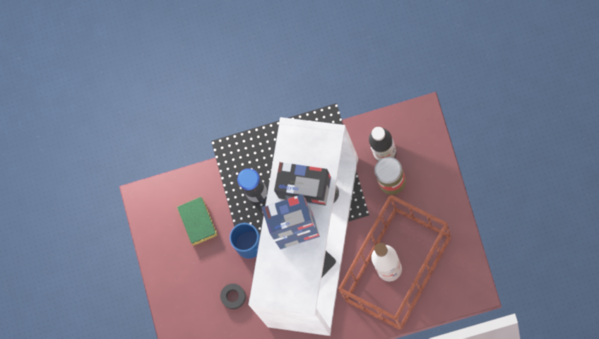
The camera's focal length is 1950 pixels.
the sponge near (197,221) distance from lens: 15.7 feet
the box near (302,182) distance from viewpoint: 14.5 feet
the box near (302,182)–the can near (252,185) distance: 1.0 feet
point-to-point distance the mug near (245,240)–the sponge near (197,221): 0.4 feet
